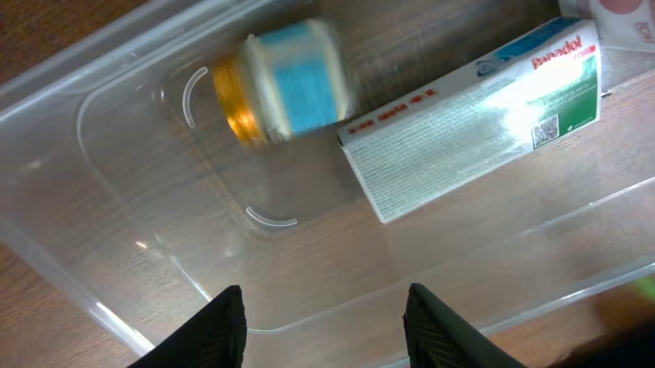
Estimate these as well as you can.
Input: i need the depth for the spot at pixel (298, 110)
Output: about 140 mm
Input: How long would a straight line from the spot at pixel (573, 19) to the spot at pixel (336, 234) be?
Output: about 164 mm
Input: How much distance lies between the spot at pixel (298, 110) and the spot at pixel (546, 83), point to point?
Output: about 112 mm
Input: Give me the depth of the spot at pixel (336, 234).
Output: about 214 mm
